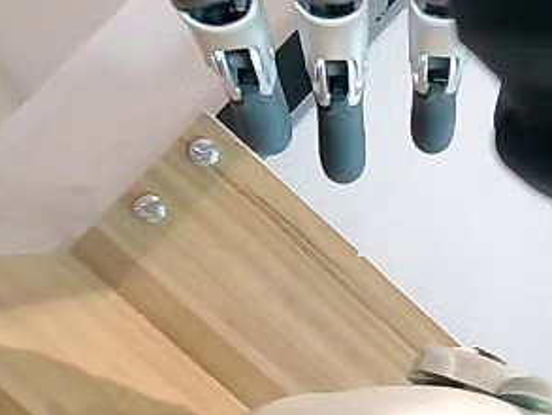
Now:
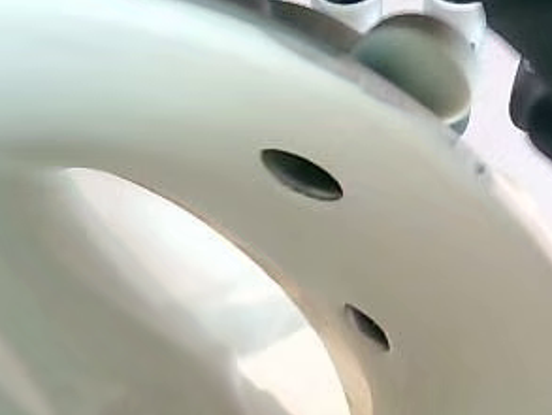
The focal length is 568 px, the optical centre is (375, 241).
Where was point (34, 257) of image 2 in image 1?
out of view
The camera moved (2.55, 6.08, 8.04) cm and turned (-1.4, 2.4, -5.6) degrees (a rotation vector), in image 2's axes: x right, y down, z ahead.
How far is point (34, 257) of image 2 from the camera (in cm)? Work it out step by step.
Same point in image 1: out of view, so can't triangulate
Depth by eye ~ 14.2 cm
